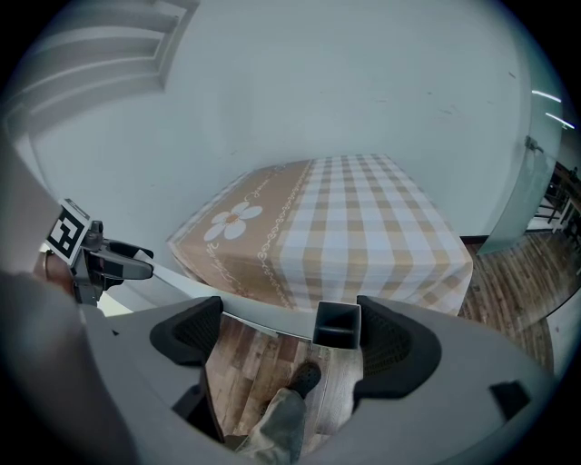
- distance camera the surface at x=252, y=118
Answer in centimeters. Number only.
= 62.3
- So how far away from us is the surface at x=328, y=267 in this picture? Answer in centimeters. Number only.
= 21.2
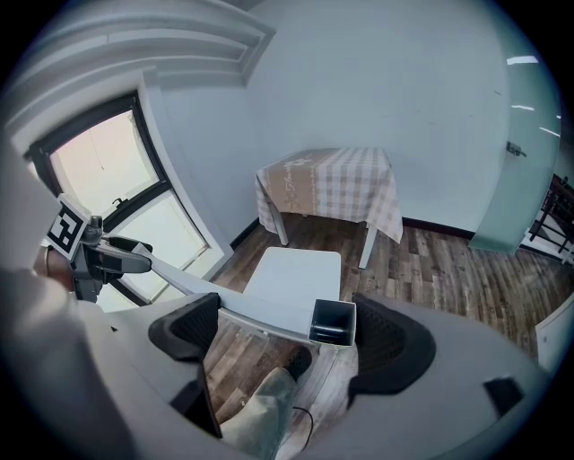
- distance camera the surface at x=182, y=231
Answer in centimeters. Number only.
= 120.4
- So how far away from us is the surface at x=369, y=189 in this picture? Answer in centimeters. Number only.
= 57.6
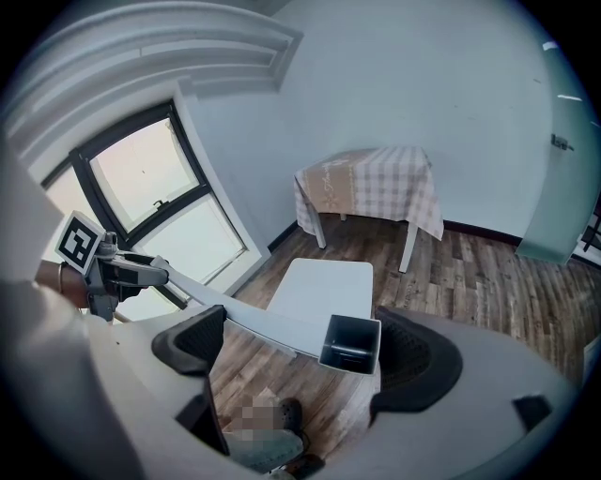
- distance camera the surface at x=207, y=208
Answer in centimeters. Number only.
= 123.9
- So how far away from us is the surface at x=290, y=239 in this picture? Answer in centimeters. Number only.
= 164.9
